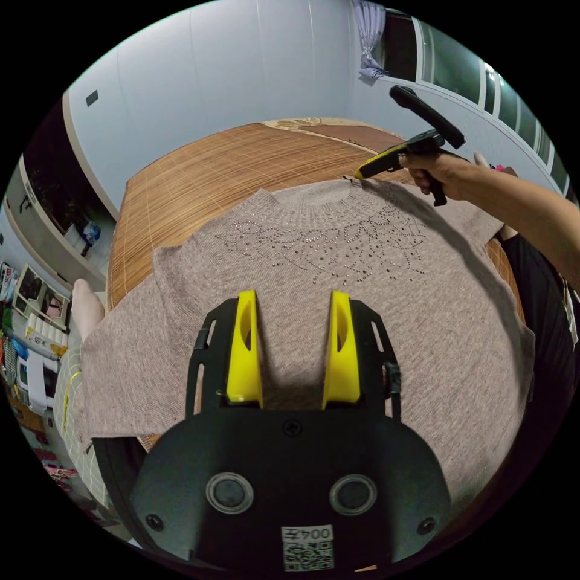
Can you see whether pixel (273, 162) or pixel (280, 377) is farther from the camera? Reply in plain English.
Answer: Pixel (273, 162) is the farther one.
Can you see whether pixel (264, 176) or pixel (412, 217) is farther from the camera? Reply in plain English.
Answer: Pixel (264, 176) is the farther one.
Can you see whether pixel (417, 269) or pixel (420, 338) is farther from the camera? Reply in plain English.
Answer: Pixel (417, 269) is the farther one.
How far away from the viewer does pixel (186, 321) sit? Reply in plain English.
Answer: 0.186 metres from the camera.
